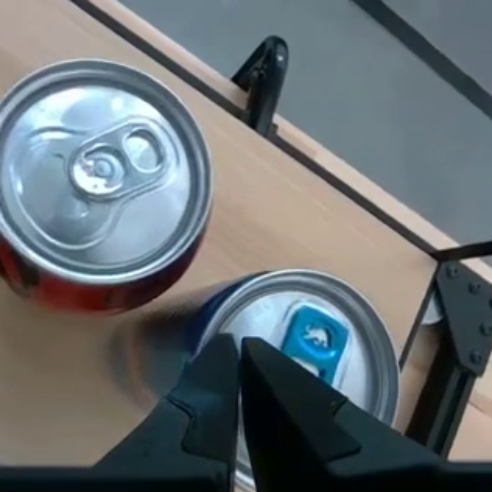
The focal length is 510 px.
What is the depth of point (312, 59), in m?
1.324
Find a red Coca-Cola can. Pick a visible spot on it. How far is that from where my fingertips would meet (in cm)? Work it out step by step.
Where the fingertips would meet: pixel (248, 362), depth ≈ 10.9 cm
Red Coca-Cola can: pixel (86, 173), depth ≈ 11.7 cm
Forward = object depth - fingertip depth = 11.7 - 10.9 = 0.8 cm
Right of the fingertips ≈ -3.7 cm
Down from the fingertips ≈ -4.2 cm
Total distance = sqrt(forward^2 + right^2 + down^2) = sqrt(0.8^2 + (-3.7)^2 + (-4.2)^2) = 5.7 cm
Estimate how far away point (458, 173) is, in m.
1.437
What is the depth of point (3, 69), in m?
0.235
